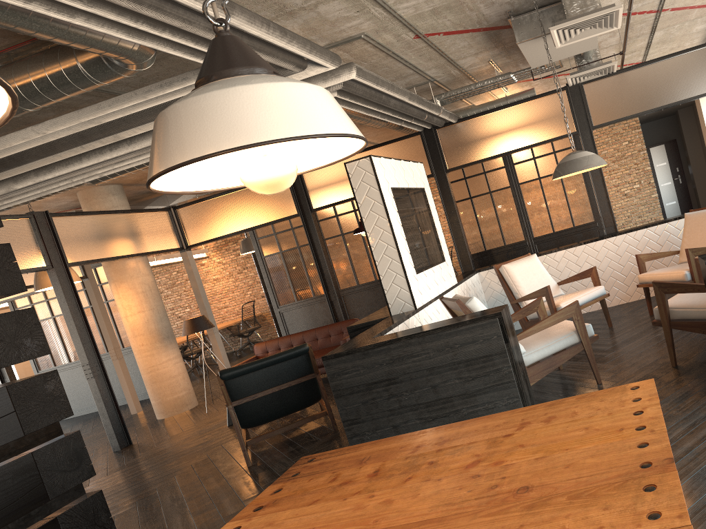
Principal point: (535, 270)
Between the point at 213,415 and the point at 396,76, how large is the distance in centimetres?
457

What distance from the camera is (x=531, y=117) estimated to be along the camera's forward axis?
733cm

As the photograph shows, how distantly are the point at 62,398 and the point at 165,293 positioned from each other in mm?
11847

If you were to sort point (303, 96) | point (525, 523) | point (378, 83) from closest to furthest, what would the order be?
point (303, 96) < point (525, 523) < point (378, 83)

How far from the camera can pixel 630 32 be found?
6.95 metres

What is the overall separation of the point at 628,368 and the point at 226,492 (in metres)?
3.03

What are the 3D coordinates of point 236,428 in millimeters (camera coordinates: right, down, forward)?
(-2352, 1249, 4534)

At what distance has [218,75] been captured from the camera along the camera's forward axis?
3.04 feet

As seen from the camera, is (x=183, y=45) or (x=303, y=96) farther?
(x=183, y=45)

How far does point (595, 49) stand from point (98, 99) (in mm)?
4883

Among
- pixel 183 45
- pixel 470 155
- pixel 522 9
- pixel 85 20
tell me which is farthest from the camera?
pixel 470 155

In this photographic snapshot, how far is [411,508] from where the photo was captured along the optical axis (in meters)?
1.28

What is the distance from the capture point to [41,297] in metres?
9.75

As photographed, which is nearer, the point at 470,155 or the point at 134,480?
the point at 134,480

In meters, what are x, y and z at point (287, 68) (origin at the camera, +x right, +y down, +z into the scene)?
(-1.66, -1.35, 3.84)

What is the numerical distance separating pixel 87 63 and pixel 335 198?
14.9 feet

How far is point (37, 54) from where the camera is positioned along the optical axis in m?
3.32

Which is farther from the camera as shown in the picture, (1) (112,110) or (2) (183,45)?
(1) (112,110)

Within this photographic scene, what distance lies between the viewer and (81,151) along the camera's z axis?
440 cm

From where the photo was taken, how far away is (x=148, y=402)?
9.31 meters

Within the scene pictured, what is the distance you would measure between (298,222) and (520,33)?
538 cm

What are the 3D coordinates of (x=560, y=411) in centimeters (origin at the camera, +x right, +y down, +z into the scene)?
(7, 40, 162)

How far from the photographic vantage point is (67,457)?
3306mm
